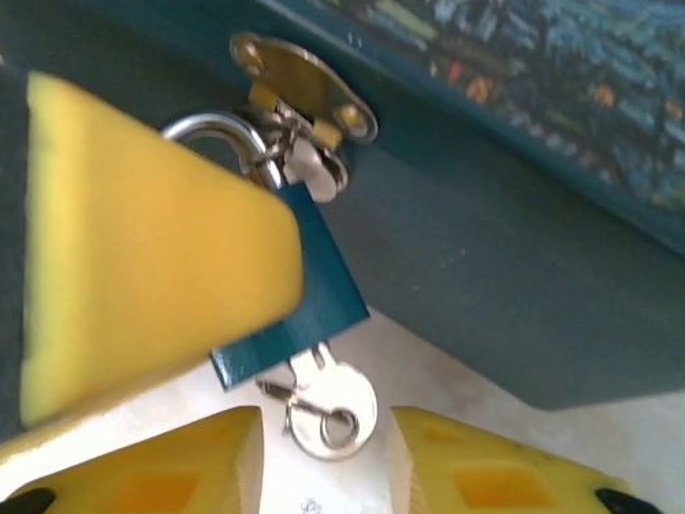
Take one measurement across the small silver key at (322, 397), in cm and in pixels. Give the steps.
Real size ≈ 1.9 cm
Opposite edges: (295, 356), (358, 450)
Apparent size = √((358 − 295)² + (450 − 356)²) = 113 px
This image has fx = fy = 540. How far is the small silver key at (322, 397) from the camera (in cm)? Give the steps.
Distance = focal length × real size / apparent size = 540 × 1.9 / 113 = 9.1 cm
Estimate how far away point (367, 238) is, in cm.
11.1
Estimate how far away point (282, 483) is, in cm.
15.4
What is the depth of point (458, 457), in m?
0.071
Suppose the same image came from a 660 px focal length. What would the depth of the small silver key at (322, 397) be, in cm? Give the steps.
Distance = focal length × real size / apparent size = 660 × 1.9 / 113 = 11.1 cm
